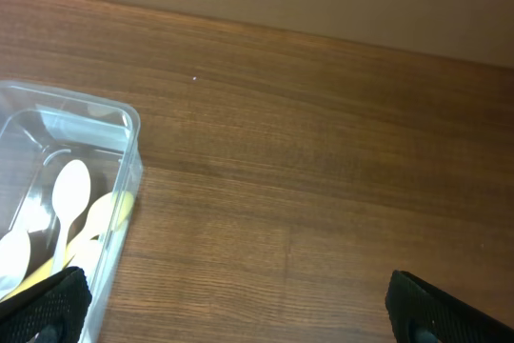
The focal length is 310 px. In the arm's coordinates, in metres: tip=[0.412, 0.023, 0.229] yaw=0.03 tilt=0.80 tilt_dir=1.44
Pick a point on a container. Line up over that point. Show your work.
Container: at (48, 125)
Going straight down, the gripper lands at: (199, 286)
Error right in the image ≈ -0.162 m
Error up in the image ≈ 0.151 m
Image right, in the arm's axes = (cos(yaw), sin(yaw)) = (cos(0.03), sin(0.03)) = (1.000, 0.030)
Image up, in the arm's axes = (-sin(yaw), cos(yaw)) = (-0.030, 1.000)
Move = error right * image right + error up * image up = -0.162 * (1.000, 0.030) + 0.151 * (-0.030, 1.000) = (-0.167, 0.146) m
Target = tip + move = (0.412, 0.023) + (-0.167, 0.146) = (0.245, 0.169) m
Length of the move = sqrt((-0.167)^2 + 0.146^2) = 0.222 m
Lined up before moving (within 0.02 m)? 0.222 >= 0.02, so no
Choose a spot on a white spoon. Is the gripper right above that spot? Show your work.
White spoon: at (9, 256)
Going straight down, the gripper lands at: (199, 286)
Error right in the image ≈ -0.178 m
Error up in the image ≈ 0.024 m
Image right, in the arm's axes = (cos(yaw), sin(yaw)) = (cos(0.03), sin(0.03)) = (1.000, 0.030)
Image up, in the arm's axes = (-sin(yaw), cos(yaw)) = (-0.030, 1.000)
Move = error right * image right + error up * image up = -0.178 * (1.000, 0.030) + 0.024 * (-0.030, 1.000) = (-0.179, 0.019) m
Target = tip + move = (0.412, 0.023) + (-0.179, 0.019) = (0.233, 0.042) m
Length of the move = sqrt((-0.179)^2 + 0.019^2) = 0.180 m
Lined up (within 0.02 m)? 0.180 >= 0.02, so no
